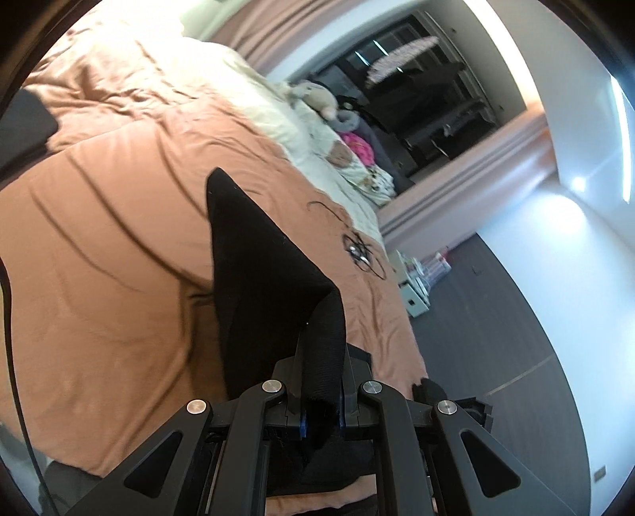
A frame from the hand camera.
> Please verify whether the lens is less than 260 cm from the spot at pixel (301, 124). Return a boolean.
true
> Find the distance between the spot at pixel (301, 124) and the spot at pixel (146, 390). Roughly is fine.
150 cm
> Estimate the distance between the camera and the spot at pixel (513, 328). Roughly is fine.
138 cm
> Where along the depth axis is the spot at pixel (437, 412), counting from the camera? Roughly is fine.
6 cm
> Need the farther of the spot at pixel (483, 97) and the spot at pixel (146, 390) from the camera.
the spot at pixel (483, 97)
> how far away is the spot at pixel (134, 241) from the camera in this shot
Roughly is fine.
27 cm
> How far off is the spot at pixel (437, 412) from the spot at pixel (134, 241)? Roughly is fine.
37 cm
